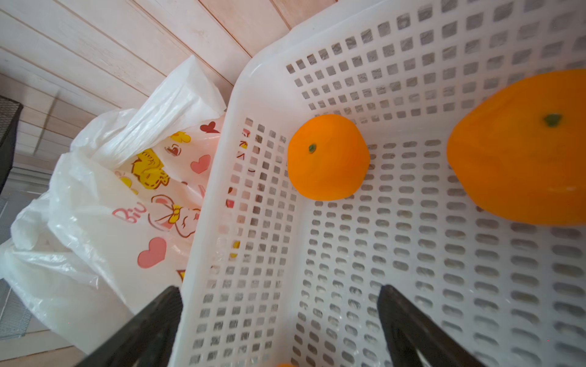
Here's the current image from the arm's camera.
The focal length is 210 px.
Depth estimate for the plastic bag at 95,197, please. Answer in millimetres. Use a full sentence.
From the viewpoint of this photo, the plastic bag at 95,197 is 181 mm away.
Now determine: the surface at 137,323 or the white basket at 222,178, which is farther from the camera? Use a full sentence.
Between the surface at 137,323 and the white basket at 222,178, the more distant from the lens is the white basket at 222,178.
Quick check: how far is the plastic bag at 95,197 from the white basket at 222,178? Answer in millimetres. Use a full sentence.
The plastic bag at 95,197 and the white basket at 222,178 sit about 114 mm from each other.
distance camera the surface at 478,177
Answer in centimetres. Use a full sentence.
The distance between the lens and the surface at 478,177 is 11.7 cm.
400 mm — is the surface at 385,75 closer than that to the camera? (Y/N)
Y
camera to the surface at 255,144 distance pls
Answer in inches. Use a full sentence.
From where the picture was taken, the surface at 255,144 is about 7.8 in away.
